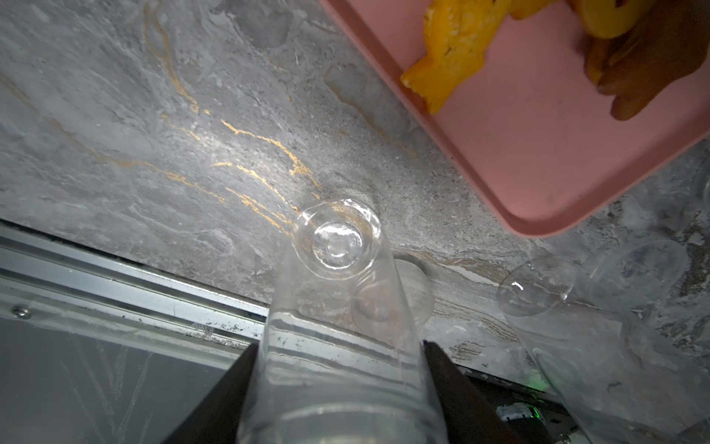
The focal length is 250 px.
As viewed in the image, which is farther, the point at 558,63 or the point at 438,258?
the point at 438,258

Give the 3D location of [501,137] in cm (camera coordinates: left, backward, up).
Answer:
(-9.4, -14.7, 4.4)

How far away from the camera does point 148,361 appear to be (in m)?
0.229

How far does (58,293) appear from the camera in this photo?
0.627 ft

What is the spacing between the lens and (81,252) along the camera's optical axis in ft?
0.581

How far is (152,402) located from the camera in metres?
0.259

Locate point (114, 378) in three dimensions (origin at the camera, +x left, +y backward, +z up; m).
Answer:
(0.221, -0.238, -0.145)

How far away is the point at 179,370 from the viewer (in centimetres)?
23.6

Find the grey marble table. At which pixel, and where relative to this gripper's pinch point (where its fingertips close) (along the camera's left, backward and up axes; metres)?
[153,115], offset (0.107, -0.043, 0.103)

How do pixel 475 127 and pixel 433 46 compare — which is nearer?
pixel 433 46

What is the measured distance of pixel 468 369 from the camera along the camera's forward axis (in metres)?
0.257

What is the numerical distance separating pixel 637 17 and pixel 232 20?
176mm

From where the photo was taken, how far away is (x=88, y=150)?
0.480 ft

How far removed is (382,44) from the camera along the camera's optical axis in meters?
0.124

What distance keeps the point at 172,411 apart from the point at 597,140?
429 millimetres

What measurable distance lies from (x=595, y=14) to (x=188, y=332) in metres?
0.317

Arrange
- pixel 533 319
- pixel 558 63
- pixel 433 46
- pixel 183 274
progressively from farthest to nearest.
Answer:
1. pixel 533 319
2. pixel 183 274
3. pixel 558 63
4. pixel 433 46

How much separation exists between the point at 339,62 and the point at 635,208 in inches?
8.85

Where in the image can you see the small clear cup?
(392, 300)

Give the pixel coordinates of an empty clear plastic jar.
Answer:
(331, 269)
